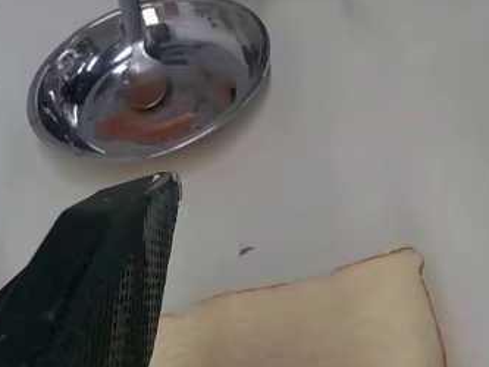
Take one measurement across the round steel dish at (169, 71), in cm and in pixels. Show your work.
True size ≈ 13.8 cm
Edge pixels: (30, 121), (268, 37)
Size in pixels = √((268 − 30)² + (121 − 37)²) = 252 px
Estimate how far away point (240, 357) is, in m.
0.23
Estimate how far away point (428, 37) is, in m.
0.35
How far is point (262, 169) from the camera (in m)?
0.30
